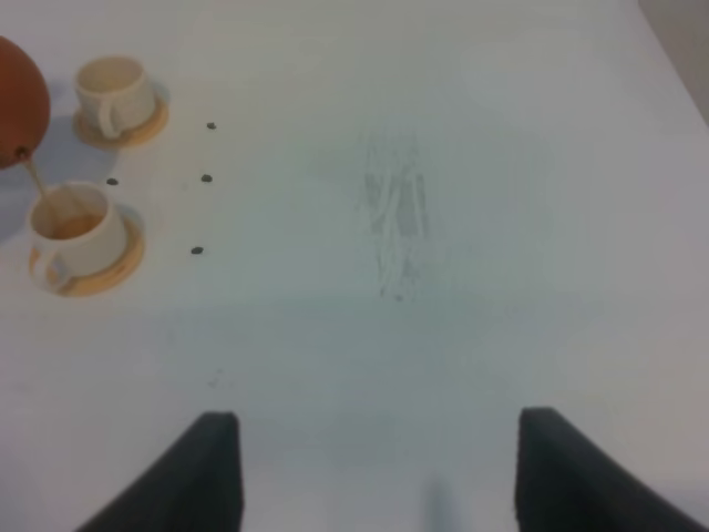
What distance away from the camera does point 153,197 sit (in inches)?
19.46

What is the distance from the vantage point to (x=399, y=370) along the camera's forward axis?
400mm

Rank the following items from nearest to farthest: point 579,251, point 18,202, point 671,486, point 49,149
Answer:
point 671,486 < point 579,251 < point 18,202 < point 49,149

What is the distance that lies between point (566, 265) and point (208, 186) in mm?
264

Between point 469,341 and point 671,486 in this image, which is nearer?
point 671,486

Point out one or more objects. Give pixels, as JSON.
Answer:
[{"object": "teapot", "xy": [17, 100]}]

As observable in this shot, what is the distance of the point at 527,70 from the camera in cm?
59.3

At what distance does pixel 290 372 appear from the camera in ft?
1.311

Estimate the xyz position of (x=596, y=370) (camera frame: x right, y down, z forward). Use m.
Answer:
(0.146, 0.060, 0.400)

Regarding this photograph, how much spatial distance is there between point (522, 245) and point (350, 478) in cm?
20.4

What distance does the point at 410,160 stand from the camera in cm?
52.0

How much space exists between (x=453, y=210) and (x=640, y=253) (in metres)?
0.130

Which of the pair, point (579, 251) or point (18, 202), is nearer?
point (579, 251)

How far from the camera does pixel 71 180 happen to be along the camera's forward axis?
50.7 cm

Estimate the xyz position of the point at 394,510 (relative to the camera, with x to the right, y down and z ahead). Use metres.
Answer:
(0.022, 0.124, 0.347)

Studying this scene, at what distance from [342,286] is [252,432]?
11.5cm

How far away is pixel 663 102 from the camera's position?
22.15 inches

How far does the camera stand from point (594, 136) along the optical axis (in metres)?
0.536
